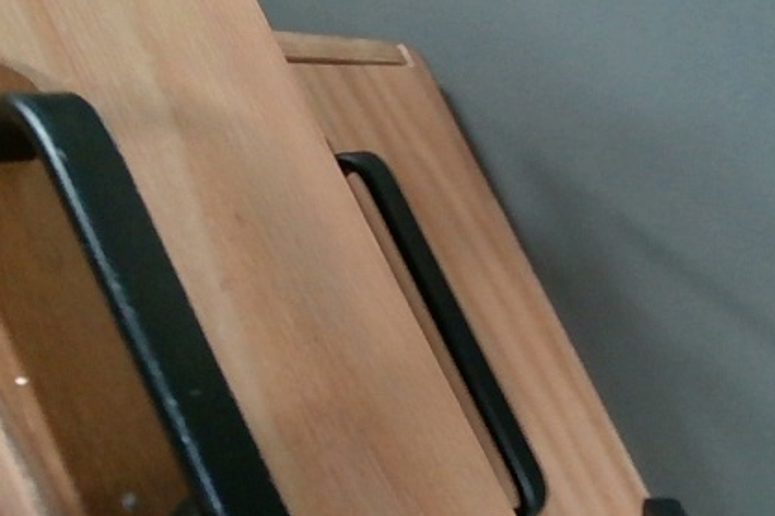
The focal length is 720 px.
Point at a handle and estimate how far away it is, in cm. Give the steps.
Position in the image: (362, 164)
Opposite edges: (358, 153), (539, 510)
Size in the image = √((539 - 358)² + (510 - 153)²) = 400 px
Real size ≈ 16.0 cm
Depth = focal length · real size / size in the image = 720 · 16.0 / 400 = 28.8 cm
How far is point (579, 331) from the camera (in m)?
0.394
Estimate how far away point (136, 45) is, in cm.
19.9
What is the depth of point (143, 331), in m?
0.128
